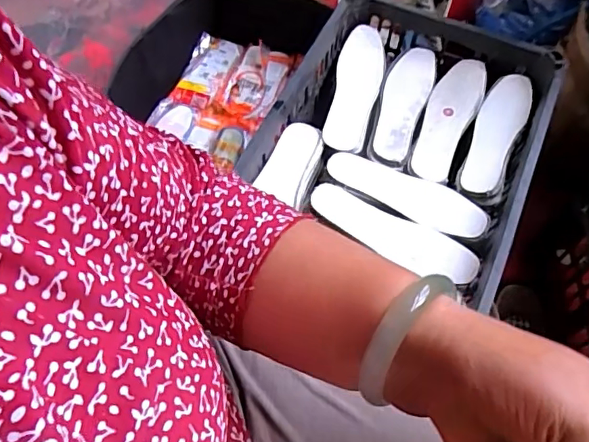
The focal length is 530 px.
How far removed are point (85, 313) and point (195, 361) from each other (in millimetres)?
68

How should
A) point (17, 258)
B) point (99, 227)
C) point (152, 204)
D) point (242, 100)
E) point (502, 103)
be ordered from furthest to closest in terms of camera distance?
point (242, 100), point (502, 103), point (152, 204), point (99, 227), point (17, 258)

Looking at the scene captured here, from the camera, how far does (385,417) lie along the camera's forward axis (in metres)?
0.377

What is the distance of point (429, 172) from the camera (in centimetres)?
74.8

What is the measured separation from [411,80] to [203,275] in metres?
0.621

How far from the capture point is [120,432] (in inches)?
8.04

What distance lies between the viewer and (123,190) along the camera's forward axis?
10.07 inches

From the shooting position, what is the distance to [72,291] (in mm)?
201

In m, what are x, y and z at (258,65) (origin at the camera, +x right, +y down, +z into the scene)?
(-0.072, -0.314, 1.070)

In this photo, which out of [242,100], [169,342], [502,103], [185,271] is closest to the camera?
[169,342]

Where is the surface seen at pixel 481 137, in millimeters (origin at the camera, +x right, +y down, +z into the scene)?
(267, -120, 765)

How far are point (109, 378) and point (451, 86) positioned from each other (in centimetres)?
74.5

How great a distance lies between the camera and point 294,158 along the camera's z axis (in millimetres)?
778

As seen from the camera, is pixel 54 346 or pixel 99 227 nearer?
pixel 54 346

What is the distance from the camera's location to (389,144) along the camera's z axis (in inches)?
30.53

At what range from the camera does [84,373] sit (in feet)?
0.646

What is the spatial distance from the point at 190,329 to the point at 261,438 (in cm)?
16.2

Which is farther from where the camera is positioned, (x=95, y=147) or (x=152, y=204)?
(x=152, y=204)

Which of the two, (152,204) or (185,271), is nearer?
(152,204)

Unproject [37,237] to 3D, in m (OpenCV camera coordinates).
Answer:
(-0.095, 0.006, 0.193)

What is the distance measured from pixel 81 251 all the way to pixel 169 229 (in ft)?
0.270

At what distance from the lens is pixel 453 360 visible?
0.234m

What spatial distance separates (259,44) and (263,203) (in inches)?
32.21
